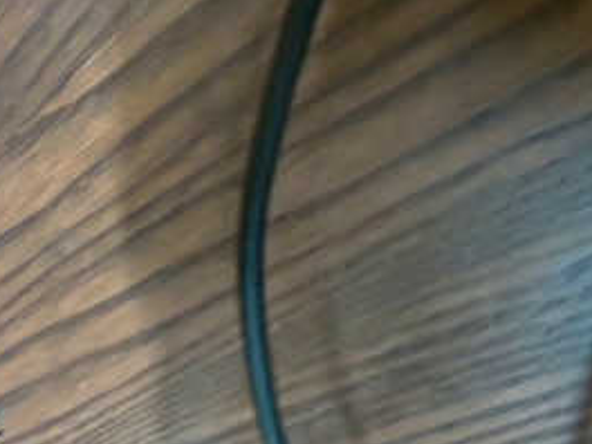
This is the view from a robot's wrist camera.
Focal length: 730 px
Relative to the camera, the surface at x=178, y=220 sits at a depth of 0.136 m.
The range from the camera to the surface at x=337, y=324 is 0.137 m.
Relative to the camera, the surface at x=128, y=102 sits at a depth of 0.126 m.
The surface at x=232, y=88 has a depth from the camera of 0.119 m.
